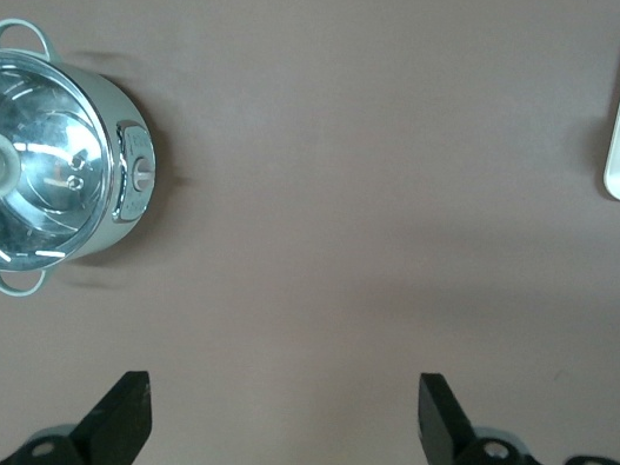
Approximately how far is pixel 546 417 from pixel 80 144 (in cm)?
73.0

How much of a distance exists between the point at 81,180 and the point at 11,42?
0.231 m

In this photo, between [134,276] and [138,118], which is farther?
[134,276]

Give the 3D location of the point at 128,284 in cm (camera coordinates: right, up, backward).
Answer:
(-25.9, -7.4, -65.3)

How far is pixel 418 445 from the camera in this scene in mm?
666

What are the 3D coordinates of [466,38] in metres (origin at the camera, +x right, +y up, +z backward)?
(0.201, 0.249, -0.577)

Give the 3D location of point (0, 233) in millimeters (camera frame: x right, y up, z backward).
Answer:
(-364, -1, -535)

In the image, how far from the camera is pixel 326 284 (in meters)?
0.637

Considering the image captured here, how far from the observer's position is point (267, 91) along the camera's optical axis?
0.601m

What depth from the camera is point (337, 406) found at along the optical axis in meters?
0.664

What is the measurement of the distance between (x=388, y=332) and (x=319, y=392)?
134mm

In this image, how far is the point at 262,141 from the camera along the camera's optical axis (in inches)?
24.09

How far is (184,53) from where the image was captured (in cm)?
60.0

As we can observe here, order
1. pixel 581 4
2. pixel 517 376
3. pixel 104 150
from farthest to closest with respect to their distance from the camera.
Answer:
pixel 517 376
pixel 581 4
pixel 104 150

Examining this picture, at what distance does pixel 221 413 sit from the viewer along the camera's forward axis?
0.676 m

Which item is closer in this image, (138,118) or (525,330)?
(138,118)

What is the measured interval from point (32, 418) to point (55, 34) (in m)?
0.560

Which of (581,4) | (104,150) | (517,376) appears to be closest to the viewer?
(104,150)

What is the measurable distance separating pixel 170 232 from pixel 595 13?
0.626 m

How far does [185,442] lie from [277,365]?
0.616 ft

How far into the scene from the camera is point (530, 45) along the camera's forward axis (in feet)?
1.884

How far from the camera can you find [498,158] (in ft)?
1.962

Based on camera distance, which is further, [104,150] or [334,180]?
[334,180]
